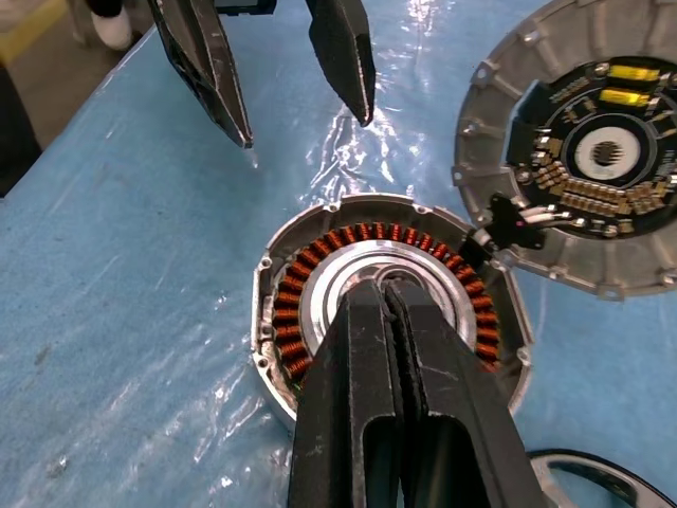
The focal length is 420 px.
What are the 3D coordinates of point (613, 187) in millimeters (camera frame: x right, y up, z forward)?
(85, 21, 125)

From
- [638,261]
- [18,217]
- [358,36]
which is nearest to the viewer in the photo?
[638,261]

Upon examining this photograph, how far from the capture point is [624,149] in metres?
0.12

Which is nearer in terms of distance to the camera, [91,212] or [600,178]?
[600,178]

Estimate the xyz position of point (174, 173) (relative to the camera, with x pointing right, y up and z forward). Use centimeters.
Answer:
(-7.2, 3.8, 18.9)

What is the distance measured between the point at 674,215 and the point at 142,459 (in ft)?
0.58

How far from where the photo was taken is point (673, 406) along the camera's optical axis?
16.7 centimetres

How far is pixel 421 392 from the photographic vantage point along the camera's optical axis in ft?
0.20

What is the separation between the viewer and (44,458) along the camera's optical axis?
128 mm

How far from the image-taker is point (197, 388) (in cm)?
14.5

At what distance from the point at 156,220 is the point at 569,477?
18.6cm

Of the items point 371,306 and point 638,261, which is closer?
point 371,306

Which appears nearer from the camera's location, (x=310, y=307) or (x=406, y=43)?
(x=310, y=307)

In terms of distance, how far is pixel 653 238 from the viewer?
121 millimetres

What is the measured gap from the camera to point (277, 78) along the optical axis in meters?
0.23

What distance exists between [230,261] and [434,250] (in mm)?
81

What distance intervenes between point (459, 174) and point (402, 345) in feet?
0.30

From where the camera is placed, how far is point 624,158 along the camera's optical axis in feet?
0.40

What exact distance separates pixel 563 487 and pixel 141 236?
0.607ft

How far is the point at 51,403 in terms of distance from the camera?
13.6 cm

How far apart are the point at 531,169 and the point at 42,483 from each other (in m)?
0.18

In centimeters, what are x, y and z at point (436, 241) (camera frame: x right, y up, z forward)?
(4.0, 0.5, 16.0)

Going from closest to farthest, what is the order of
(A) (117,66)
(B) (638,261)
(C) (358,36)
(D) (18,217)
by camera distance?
1. (B) (638,261)
2. (C) (358,36)
3. (D) (18,217)
4. (A) (117,66)
